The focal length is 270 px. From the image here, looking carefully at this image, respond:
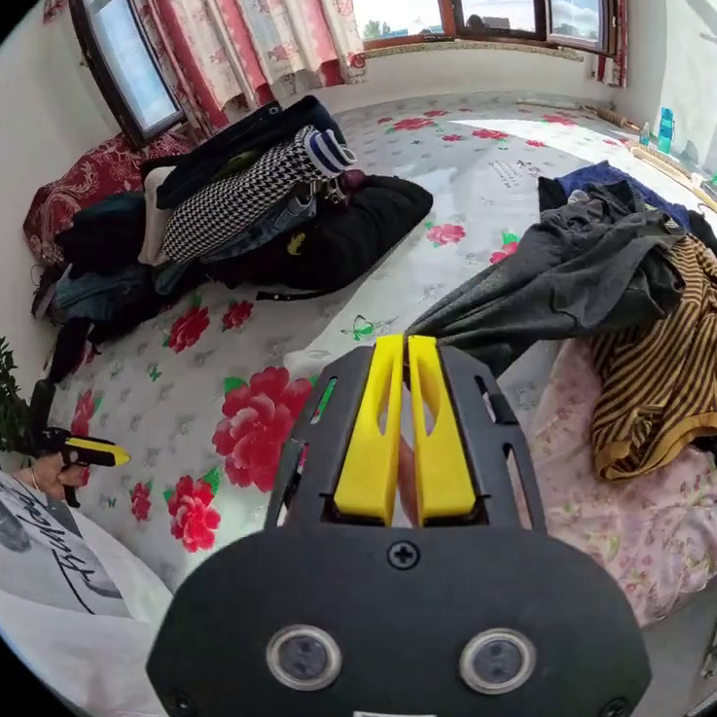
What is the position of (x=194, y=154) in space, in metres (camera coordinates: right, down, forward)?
(-0.332, -0.380, 0.383)

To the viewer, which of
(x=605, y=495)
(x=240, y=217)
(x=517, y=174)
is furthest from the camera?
(x=517, y=174)

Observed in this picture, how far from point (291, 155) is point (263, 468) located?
18.05 inches

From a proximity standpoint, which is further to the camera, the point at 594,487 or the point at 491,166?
the point at 491,166

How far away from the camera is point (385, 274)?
509mm

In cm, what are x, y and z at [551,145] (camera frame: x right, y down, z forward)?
(69.3, -78.9, 64.6)

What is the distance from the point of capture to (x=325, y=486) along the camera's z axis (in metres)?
0.07

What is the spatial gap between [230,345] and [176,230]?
0.26 meters

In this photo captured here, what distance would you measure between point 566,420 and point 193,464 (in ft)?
1.95

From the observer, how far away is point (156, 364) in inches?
23.67

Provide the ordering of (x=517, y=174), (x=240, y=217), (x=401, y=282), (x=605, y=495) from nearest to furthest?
(x=605, y=495) < (x=240, y=217) < (x=401, y=282) < (x=517, y=174)

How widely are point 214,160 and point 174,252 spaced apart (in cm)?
19.5

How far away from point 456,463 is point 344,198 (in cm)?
48.1

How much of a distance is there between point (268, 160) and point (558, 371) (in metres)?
0.54

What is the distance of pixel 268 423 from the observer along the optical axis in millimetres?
424

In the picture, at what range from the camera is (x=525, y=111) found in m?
0.88

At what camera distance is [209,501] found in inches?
15.04

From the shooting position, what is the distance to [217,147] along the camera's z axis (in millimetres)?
375

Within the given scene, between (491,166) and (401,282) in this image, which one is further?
(491,166)

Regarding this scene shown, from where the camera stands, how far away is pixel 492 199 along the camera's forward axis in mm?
549

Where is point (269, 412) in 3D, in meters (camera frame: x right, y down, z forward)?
(-0.146, 0.087, 0.433)

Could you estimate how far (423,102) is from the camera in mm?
1123

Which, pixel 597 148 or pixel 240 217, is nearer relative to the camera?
pixel 240 217
